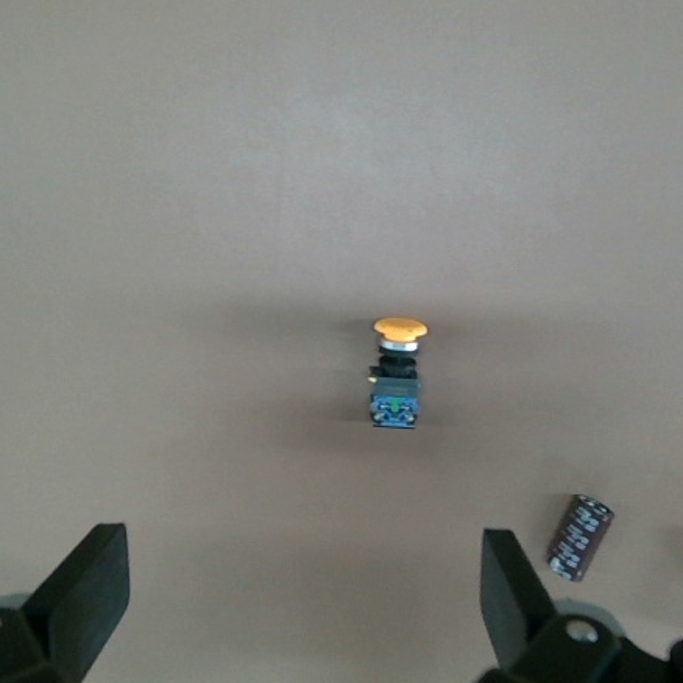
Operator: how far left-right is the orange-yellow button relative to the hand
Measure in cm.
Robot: 4.7 centimeters to the right
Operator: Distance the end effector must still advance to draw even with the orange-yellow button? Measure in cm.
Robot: 28.9 centimeters
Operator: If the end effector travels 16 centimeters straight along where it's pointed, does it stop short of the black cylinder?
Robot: yes
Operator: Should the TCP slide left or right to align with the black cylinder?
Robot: right
